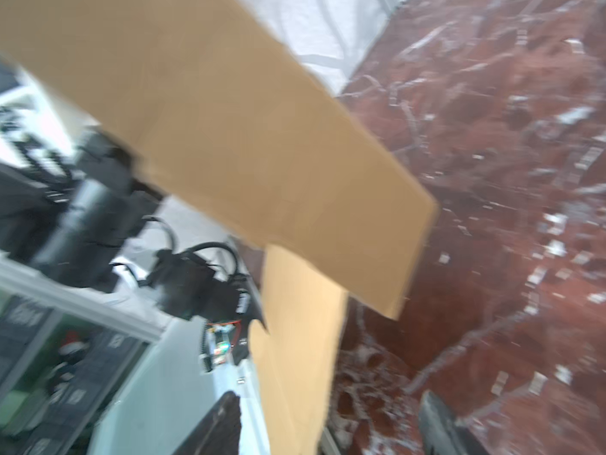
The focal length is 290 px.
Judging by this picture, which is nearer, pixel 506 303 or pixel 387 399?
pixel 506 303

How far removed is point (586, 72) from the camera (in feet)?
0.811

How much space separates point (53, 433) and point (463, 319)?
2681mm

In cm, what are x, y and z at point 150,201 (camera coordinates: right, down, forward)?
(-11.9, -1.8, 23.9)

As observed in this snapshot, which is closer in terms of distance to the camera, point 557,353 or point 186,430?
point 557,353

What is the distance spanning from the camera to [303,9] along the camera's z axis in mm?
728

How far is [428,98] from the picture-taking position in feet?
1.363

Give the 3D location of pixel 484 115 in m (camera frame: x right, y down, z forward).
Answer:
(0.204, -0.118, 0.315)

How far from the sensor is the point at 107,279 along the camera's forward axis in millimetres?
295

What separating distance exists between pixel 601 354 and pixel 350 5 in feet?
2.829

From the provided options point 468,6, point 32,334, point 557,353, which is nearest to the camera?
point 557,353

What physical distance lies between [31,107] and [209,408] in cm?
38.4

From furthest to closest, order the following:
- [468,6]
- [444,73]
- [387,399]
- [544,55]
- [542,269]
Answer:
[468,6] > [444,73] > [544,55] > [387,399] > [542,269]

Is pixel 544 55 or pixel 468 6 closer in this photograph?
pixel 544 55

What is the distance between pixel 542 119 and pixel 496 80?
98 millimetres

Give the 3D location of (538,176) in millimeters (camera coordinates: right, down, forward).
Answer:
(200, -40, 232)

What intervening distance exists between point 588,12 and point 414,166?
21.3 cm

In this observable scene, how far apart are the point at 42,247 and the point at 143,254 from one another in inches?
7.33

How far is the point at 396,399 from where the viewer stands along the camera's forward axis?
0.741ft

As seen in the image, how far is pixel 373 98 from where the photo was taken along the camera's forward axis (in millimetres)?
554

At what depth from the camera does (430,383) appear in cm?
21.2

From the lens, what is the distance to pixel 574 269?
0.180 metres

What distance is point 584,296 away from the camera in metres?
0.169
